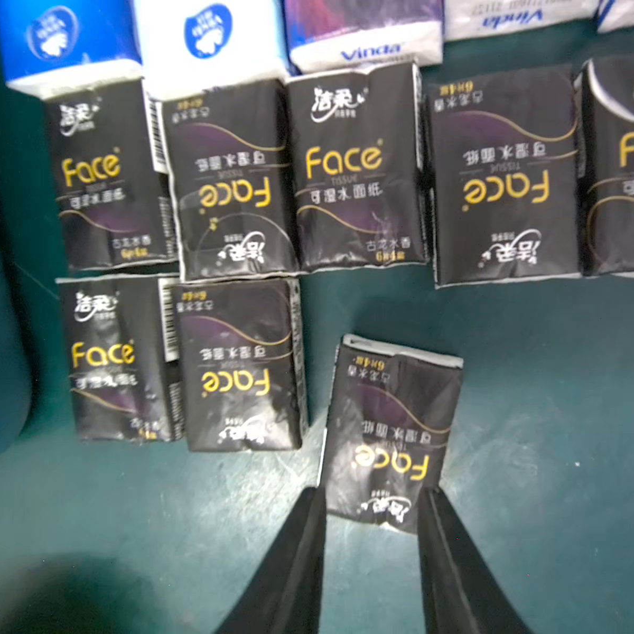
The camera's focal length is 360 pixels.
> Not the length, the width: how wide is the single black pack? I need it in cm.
4.4 cm
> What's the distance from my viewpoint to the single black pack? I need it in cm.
13.0 cm
